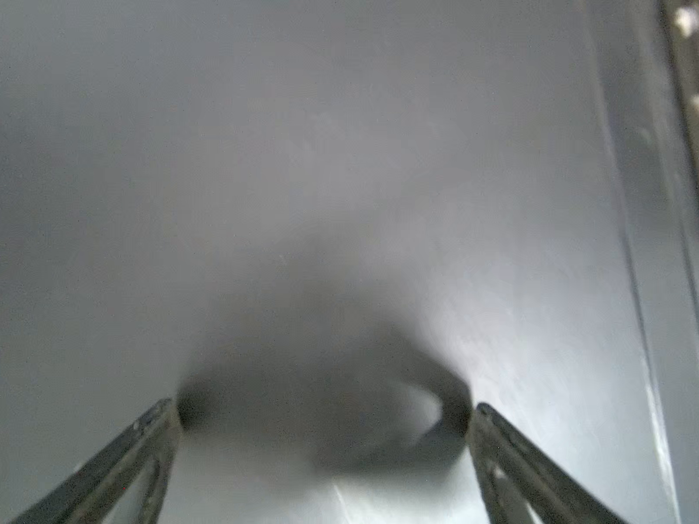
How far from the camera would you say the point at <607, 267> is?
I'd estimate 3.9 in.
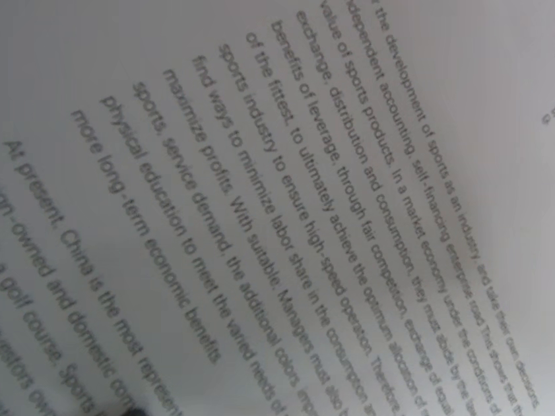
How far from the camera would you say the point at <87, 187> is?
I'd estimate 3.7 in.
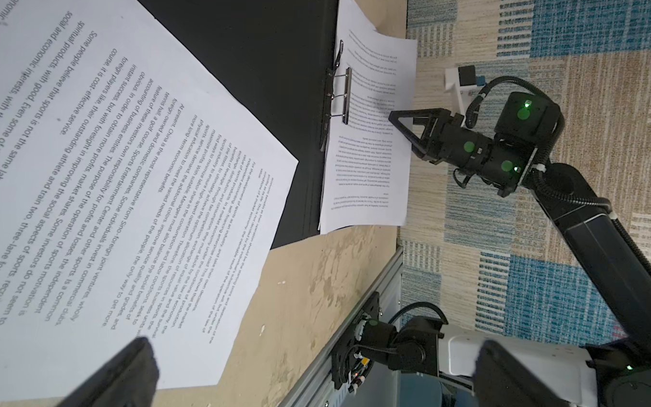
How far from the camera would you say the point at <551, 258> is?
I'd estimate 27.8 in.
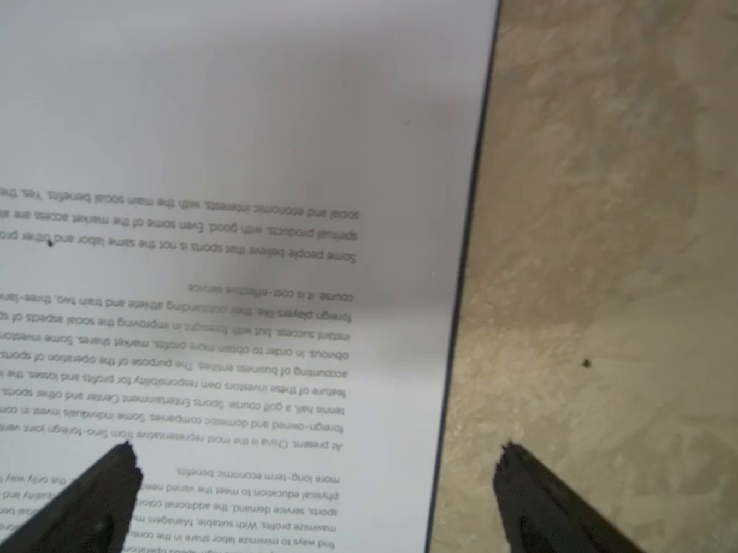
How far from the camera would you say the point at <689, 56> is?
I'd estimate 5.3 in.
